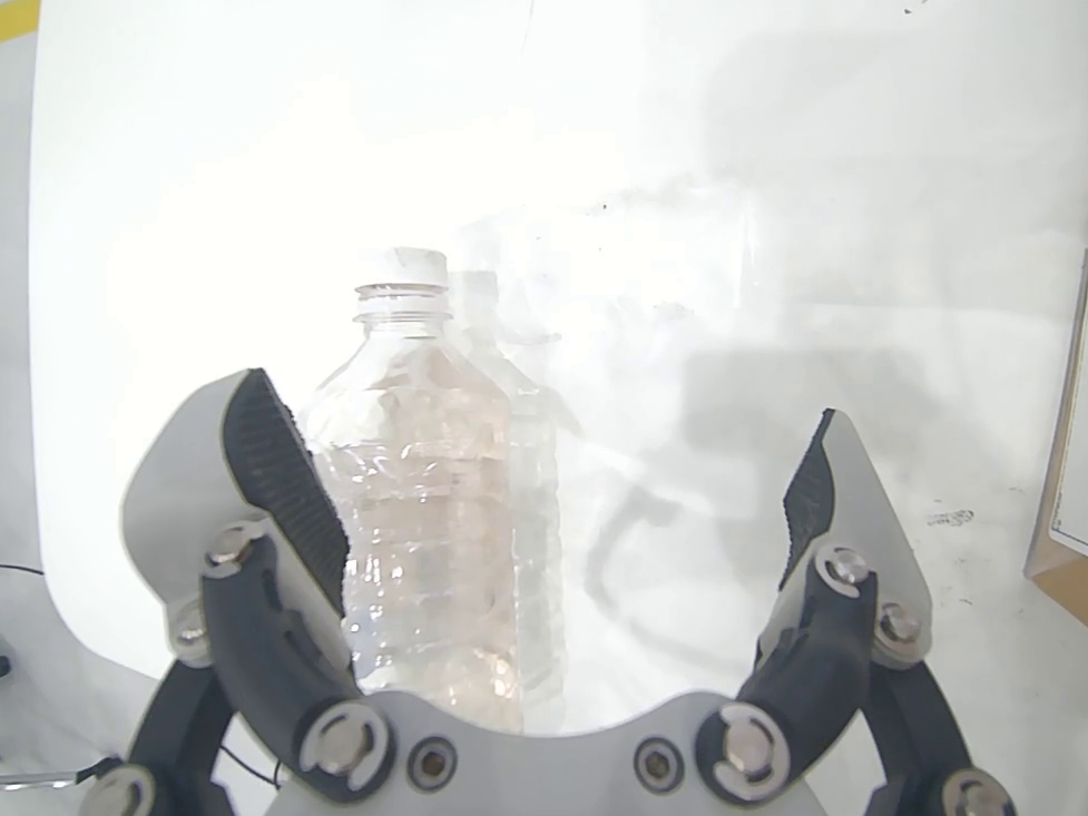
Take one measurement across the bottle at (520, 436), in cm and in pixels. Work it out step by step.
Physical span: about 16.3 cm
Edge pixels: (492, 273), (563, 687)
Span in pixels = sqrt((563 - 492)^2 + (687 - 273)^2) = 420 px
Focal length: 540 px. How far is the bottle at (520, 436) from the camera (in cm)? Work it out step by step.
Distance from the camera = focal length * physical span / span in pixels = 540 * 16.3 / 420 = 21.0 cm
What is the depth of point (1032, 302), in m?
0.151
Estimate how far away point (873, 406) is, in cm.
16.6
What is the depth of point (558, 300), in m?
0.191
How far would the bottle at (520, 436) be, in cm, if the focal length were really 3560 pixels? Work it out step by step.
Distance from the camera = focal length * physical span / span in pixels = 3560 * 16.3 / 420 = 138.2 cm
